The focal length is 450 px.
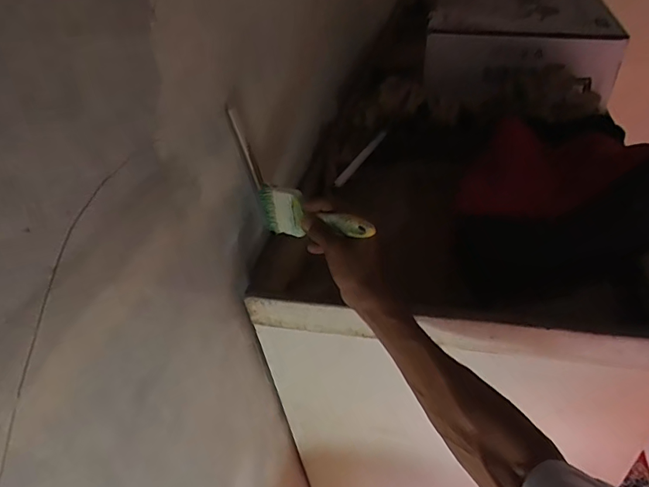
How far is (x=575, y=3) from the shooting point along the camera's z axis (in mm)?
1051

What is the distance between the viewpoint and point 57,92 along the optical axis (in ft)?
1.107

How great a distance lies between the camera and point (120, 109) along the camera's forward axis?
0.399 m

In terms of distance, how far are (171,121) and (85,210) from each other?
0.462 ft

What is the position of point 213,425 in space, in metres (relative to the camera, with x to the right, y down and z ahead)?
(-0.141, 0.233, 0.586)

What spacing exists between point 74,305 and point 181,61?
26.4 cm

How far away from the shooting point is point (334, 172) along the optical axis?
0.809 meters

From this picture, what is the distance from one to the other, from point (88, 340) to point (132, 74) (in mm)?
231

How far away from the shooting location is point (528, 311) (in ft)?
2.513

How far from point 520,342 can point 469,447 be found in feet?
0.548

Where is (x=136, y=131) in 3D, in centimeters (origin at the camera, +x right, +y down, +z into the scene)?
(-17.0, -10.2, 42.0)

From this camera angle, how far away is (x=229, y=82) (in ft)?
1.899

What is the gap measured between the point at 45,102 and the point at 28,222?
0.086 meters

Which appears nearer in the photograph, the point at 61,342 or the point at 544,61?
the point at 61,342

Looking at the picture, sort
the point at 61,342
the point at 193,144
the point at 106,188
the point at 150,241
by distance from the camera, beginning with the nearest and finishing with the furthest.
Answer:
the point at 61,342 → the point at 106,188 → the point at 150,241 → the point at 193,144

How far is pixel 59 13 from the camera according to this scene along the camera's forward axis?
0.334 m

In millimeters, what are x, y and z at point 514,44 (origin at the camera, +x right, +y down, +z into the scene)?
(346, -362, 805)

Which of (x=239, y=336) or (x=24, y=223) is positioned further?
(x=239, y=336)

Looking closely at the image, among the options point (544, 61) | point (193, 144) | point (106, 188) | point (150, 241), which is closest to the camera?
point (106, 188)

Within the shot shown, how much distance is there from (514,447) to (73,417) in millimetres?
368

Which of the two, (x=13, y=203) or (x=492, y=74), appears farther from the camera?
(x=492, y=74)

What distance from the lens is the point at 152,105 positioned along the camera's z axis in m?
0.435

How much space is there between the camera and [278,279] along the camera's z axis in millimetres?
669
